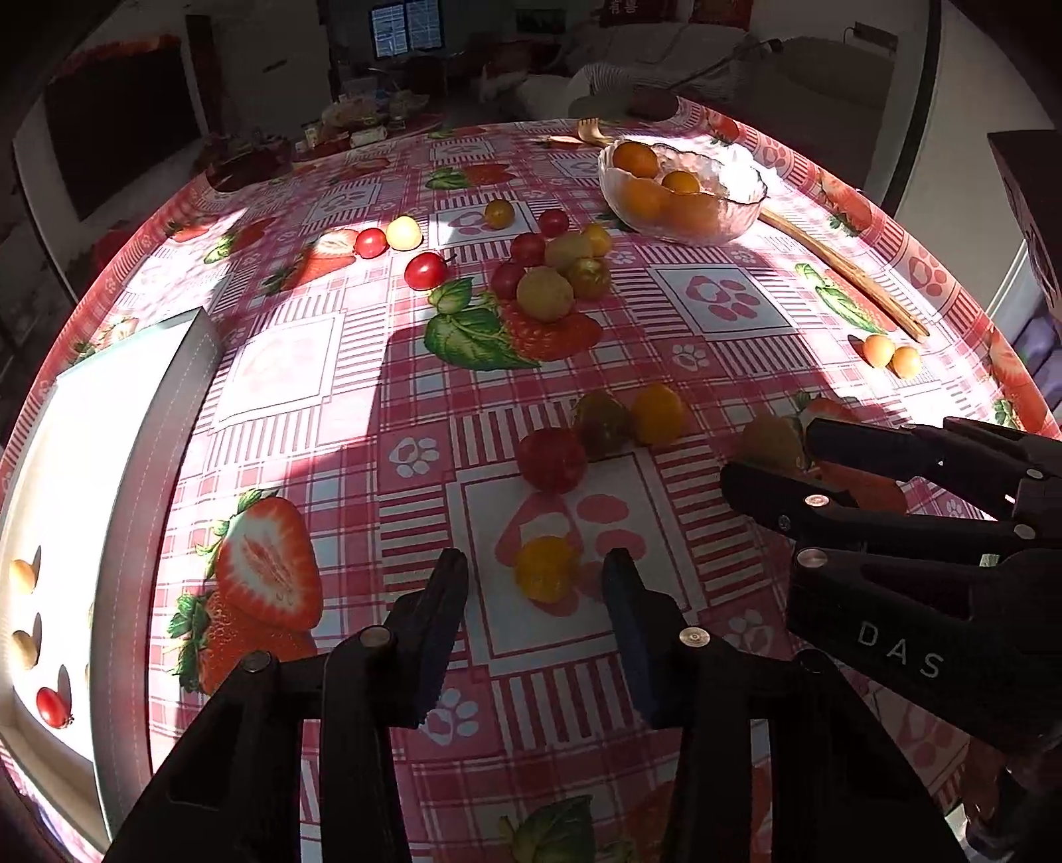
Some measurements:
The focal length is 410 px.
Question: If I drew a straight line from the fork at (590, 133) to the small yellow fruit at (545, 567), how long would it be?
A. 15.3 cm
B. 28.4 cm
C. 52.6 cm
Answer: C

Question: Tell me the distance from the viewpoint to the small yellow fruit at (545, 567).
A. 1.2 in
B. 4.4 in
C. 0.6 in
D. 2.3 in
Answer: B

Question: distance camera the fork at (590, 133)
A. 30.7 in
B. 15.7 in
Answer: B

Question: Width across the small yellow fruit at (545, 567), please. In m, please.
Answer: 0.019 m

